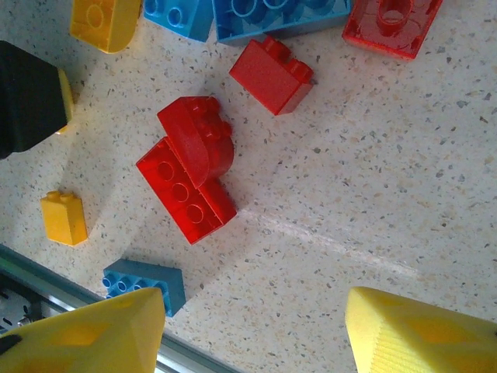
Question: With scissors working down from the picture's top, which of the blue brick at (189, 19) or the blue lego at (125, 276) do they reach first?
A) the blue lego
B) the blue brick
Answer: B

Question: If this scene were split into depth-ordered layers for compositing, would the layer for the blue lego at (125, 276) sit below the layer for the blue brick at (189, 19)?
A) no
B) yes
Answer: B

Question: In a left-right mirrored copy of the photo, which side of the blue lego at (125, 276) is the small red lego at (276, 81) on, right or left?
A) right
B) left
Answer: B

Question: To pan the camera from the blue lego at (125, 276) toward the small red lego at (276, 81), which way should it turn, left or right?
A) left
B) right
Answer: B

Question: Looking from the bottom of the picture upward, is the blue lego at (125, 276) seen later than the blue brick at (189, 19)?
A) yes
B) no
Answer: B

